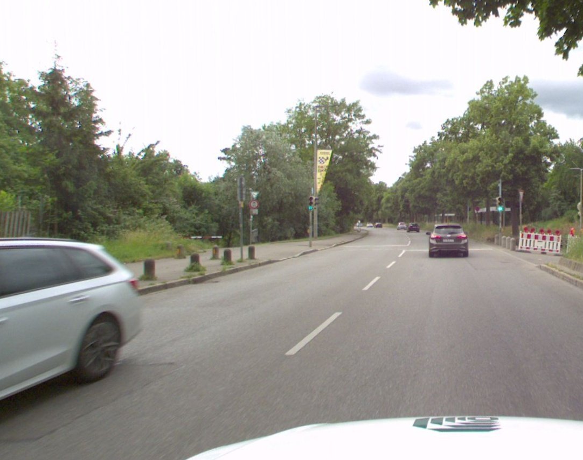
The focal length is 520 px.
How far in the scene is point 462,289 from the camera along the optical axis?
11.3 metres

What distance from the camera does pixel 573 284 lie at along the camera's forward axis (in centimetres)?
1100

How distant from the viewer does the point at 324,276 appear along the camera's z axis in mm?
15531

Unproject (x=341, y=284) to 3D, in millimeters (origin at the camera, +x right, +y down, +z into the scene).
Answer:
(1327, 1349, 13399)

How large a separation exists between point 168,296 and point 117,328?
44.6 inches

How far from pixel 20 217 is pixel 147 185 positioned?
8.22 m

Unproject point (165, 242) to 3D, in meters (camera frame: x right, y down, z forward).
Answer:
(-4.88, 0.49, 24.62)

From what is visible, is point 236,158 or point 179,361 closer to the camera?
point 179,361

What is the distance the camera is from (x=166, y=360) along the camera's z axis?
673 centimetres

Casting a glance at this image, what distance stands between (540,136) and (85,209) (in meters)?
25.4

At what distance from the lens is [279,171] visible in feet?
153

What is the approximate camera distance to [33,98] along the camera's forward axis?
27.2 m

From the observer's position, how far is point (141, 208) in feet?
102

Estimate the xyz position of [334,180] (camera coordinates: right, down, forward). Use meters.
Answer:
(5.32, -5.66, 61.65)

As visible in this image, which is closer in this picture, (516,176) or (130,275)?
(130,275)

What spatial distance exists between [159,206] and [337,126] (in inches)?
1321

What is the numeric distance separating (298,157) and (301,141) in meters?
7.98

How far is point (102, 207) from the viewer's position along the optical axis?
28843 millimetres

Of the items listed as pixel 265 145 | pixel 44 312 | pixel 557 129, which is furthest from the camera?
pixel 265 145

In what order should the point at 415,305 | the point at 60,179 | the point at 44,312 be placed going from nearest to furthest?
the point at 44,312, the point at 415,305, the point at 60,179

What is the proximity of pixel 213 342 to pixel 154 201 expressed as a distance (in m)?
31.7

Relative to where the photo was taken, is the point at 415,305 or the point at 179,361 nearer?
the point at 179,361

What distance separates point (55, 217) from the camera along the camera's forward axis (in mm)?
27675
